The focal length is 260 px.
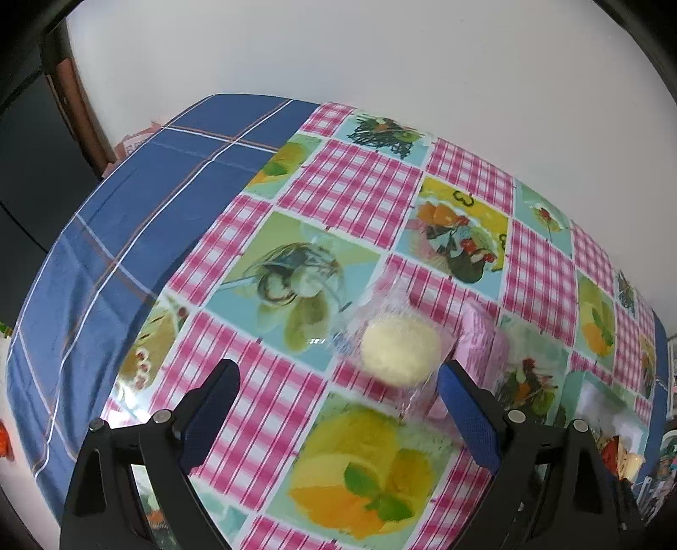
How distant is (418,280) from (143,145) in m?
0.483

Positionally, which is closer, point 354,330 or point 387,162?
point 354,330

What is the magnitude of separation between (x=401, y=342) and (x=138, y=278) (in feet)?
0.821

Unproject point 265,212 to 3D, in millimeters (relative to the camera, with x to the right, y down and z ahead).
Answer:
(-72, -78, 243)

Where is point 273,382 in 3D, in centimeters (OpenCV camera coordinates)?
(-4.7, 6.8, 18.1)

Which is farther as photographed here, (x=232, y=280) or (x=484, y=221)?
(x=484, y=221)

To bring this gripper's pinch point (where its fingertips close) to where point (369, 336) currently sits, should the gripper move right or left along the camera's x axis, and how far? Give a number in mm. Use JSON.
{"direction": "right", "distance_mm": 21}

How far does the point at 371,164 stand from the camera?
27.3 cm

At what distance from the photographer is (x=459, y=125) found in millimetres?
270

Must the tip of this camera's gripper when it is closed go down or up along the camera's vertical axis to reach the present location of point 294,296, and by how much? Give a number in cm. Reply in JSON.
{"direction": "up", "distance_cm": 3.0}

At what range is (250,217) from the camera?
24.0 centimetres

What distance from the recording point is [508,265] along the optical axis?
0.233m

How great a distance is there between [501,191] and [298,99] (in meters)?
0.348

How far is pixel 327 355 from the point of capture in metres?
0.192

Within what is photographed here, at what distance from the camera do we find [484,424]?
6.7 cm

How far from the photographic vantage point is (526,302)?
21.8 centimetres

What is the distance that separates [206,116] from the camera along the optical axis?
336 mm

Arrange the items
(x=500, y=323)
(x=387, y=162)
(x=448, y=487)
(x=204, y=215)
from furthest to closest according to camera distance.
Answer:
(x=387, y=162), (x=204, y=215), (x=500, y=323), (x=448, y=487)

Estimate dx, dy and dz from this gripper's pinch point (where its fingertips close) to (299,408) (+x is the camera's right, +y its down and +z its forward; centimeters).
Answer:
(-2.7, 5.0, 4.4)

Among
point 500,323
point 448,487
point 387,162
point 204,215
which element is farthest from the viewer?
point 387,162

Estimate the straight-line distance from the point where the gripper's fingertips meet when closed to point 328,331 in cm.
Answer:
7.0

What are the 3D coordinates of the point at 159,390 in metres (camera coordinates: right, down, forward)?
(-0.148, 0.083, 0.167)

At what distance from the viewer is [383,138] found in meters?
0.286

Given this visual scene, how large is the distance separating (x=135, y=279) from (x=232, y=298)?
0.386 feet

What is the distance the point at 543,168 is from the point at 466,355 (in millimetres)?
302

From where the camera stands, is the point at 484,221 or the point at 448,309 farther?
the point at 484,221

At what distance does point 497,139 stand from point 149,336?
458 millimetres
